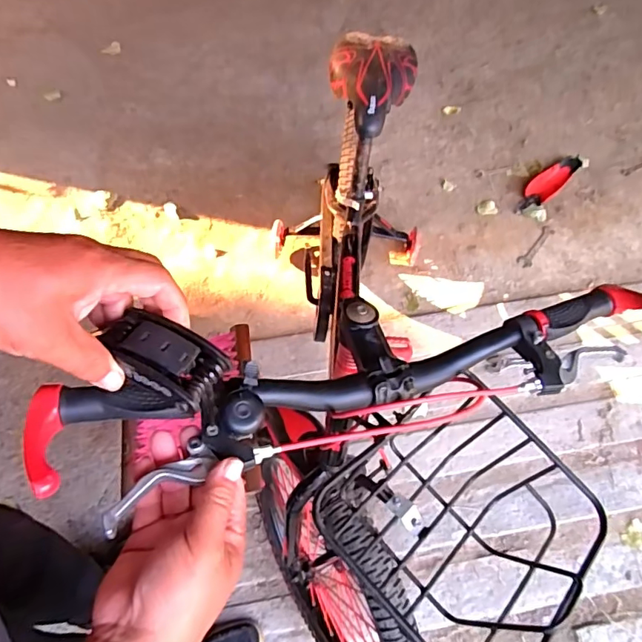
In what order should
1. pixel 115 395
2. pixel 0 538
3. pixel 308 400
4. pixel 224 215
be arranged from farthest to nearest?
pixel 224 215 → pixel 0 538 → pixel 308 400 → pixel 115 395

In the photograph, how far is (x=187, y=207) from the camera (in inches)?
60.76

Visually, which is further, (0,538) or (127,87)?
(127,87)

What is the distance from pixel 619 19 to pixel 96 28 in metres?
1.84

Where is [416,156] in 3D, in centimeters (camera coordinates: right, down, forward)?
(29.9, -51.6, 158.6)

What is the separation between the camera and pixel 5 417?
3.938 feet

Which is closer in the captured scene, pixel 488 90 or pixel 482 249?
pixel 482 249

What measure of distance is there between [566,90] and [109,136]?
152.7cm

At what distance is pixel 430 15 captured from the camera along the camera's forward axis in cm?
178.7

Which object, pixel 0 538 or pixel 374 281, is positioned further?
pixel 374 281

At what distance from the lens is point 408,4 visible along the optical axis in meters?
1.80

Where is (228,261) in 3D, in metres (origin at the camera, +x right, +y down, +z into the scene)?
(-0.261, -0.169, 1.428)

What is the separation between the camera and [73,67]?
68.67 inches

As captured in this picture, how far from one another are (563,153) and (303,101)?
867 millimetres

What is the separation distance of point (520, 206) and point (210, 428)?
137.5cm

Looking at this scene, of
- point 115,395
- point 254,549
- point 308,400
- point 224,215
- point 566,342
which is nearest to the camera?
point 115,395

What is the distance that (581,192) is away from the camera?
153.3cm

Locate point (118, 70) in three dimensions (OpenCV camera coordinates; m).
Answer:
(-0.706, -0.871, 1.757)

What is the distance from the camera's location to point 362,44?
0.75 meters

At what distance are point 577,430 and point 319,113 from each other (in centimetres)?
124.4

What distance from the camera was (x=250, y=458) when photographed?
36.5 centimetres

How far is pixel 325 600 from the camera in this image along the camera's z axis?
0.97 m

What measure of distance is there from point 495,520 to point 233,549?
958 mm
